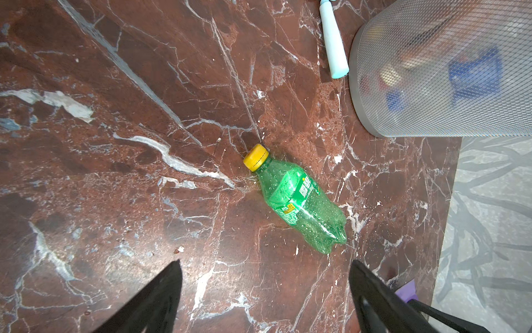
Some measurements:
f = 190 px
the green bottle width estimate ... 5.7 cm
camera depth of the green bottle ... 21.2 cm
the green bottle end-to-end length ... 15.7 cm
the yellow cap depth ... 21.3 cm
